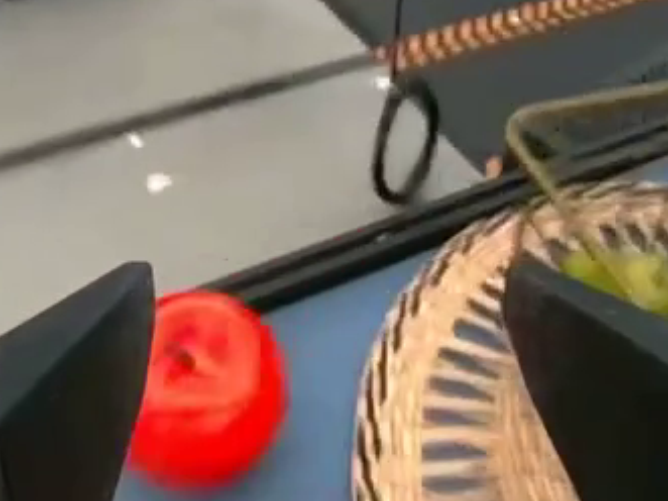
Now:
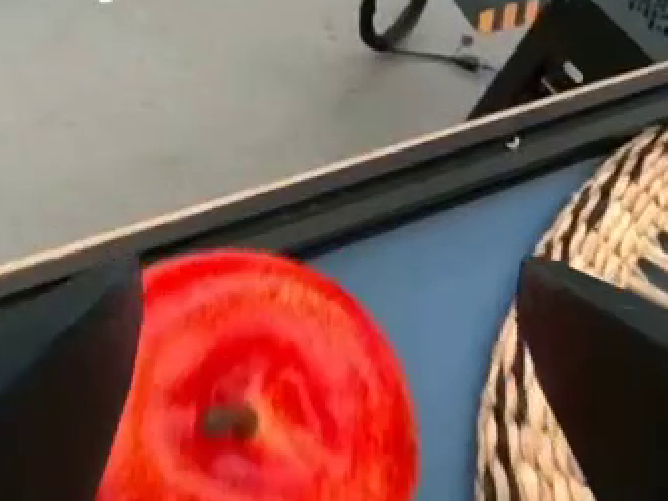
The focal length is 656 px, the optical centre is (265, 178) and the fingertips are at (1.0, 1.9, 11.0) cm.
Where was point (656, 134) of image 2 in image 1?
[483, 222]
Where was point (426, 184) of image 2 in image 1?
[326, 265]
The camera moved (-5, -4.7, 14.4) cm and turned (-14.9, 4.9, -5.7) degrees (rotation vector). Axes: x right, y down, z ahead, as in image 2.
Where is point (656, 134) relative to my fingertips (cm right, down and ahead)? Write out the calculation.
Match in image 1: (483, 222)
Lens distortion: small
Corrected for the turn = (483, 222) rotated by (14.9, -4.9, 5.7) degrees = (428, 70)
Shift in x = 428 - 656 = -228 px
Pixels from centre = 428 - 265 = 163 px
Depth = (focal length * move right - pixels from centre * move ahead) / shift = (656 * (-5) - 163 * 14.4) / (-228) = (-3280 - 2347.2) / (-228) = -5627.2 / (-228) = 24.7 cm
Right of the camera: about 14.9 cm
Down from the camera: about -1.7 cm
Offset = (right, down, depth) - fingertips = (14.9, -1.7, 24.7) - (1.0, 1.9, 11.0) = (13.9, -3.6, 13.7) cm
Between the fingers? no
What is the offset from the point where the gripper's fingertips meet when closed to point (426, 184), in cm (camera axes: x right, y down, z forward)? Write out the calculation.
Match in image 1: (326, 265)
Lens distortion: small
Corrected for the turn = (326, 265) rotated by (14.9, -4.9, 5.7) degrees = (269, 96)
Shift in x = 269 - 426 = -157 px
Pixels from centre = 269 - 265 = 4 px
Depth = (focal length * move right - pixels from centre * move ahead) / shift = (656 * (-5) - 4 * 14.4) / (-157) = (-3280 - 57.6) / (-157) = -3337.6 / (-157) = 21.3 cm
Right of the camera = (x - centre x) * depth / focal length = (426 - 265) * 21.3 / 656 = 5.2 cm
Down from the camera = (y - centre y) * depth / focal length = (184 - 178) * 21.3 / 656 = 0.2 cm
Offset = (right, down, depth) - fingertips = (5.2, 0.2, 21.3) - (1.0, 1.9, 11.0) = (4.2, -1.7, 10.3) cm
Between the fingers? no
